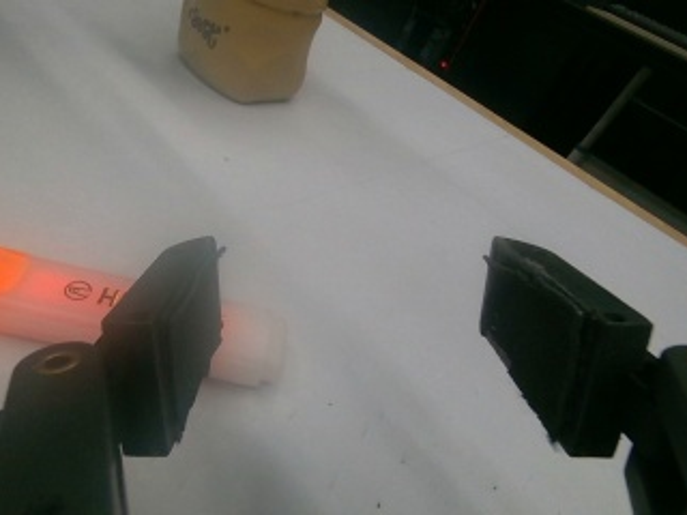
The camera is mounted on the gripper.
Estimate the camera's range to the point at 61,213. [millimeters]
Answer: roughly 164 millimeters
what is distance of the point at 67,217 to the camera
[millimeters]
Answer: roughly 164 millimeters
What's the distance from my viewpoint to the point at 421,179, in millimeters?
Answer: roughly 291 millimeters
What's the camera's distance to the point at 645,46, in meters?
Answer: roughly 0.948 meters
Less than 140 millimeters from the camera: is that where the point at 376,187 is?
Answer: no
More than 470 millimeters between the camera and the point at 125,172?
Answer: no
